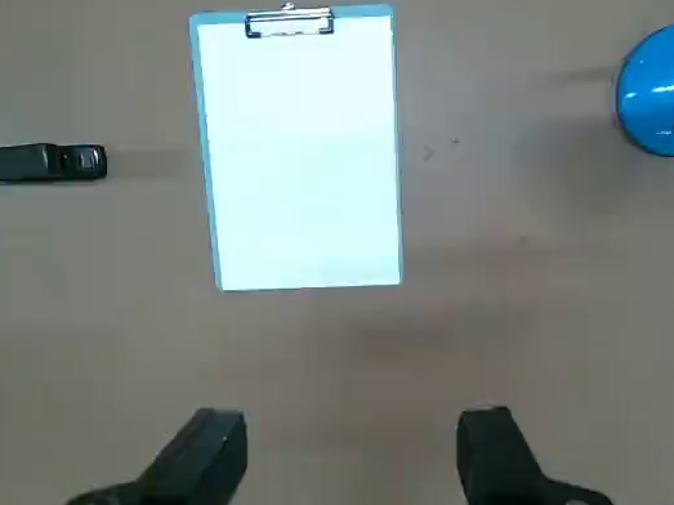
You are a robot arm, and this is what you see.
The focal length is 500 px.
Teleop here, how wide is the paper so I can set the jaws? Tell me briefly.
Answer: 22.4 centimetres
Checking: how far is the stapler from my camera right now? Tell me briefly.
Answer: 49.8 centimetres, roughly.
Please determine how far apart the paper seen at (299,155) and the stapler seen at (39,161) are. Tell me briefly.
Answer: 26.1 centimetres or so.
